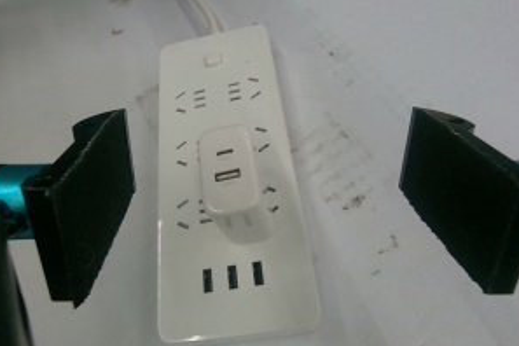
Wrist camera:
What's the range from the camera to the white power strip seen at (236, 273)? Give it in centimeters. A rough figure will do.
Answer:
20 centimeters
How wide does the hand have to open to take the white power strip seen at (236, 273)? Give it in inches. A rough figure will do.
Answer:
3 inches
